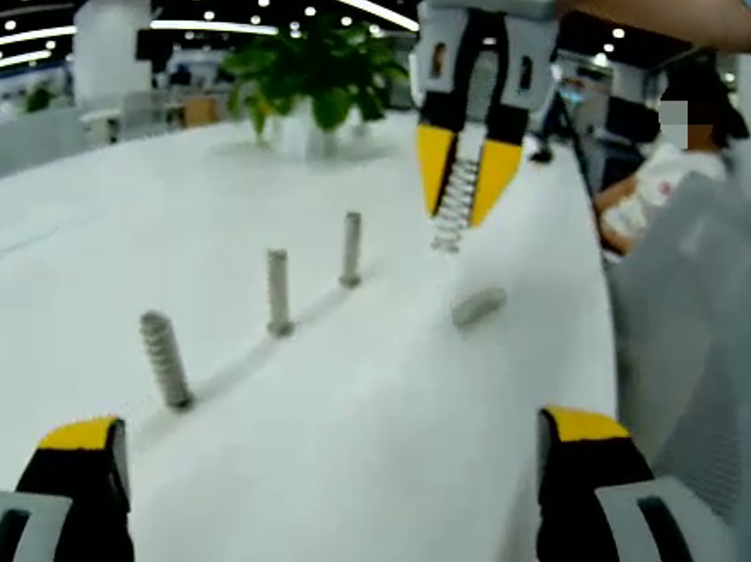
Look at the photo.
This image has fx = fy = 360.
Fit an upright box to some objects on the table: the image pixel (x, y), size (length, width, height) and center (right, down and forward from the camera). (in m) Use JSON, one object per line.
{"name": "gray metal cylinder", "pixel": [156, 328], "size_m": [0.013, 0.009, 0.058], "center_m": [-0.096, 0.044, 0.149]}

